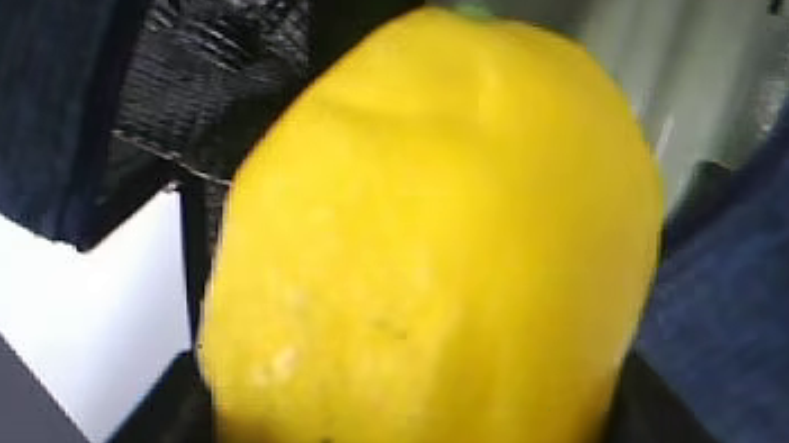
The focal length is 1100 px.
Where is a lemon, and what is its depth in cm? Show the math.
Location: (434, 270)
Opposite edges: (215, 274), (614, 383)
Size in the image = sqrt((614 - 215)^2 + (383 - 274)^2) = 414 px
Physical size: about 4.0 cm
Distance = focal length * physical size / size in the image = 1100 * 4.0 / 414 = 10.6 cm
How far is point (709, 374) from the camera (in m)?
0.190
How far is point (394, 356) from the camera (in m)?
0.099
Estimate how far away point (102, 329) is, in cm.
47.9
